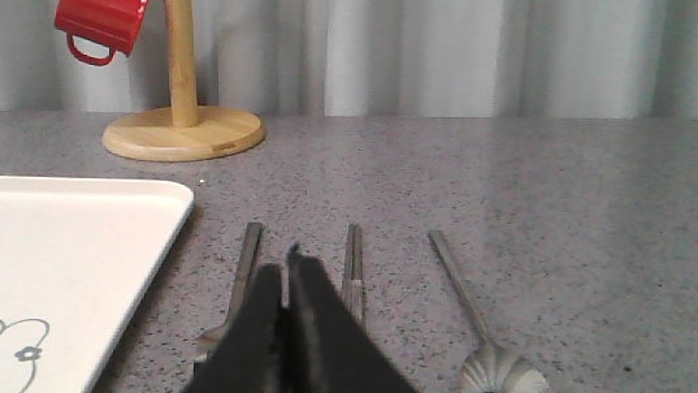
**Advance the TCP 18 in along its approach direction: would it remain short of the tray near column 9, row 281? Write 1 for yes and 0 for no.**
0

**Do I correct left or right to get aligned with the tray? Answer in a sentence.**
Aligning the TCP with the tray requires a shift to the left.

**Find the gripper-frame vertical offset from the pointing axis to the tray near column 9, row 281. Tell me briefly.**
Go 5.0 in down.

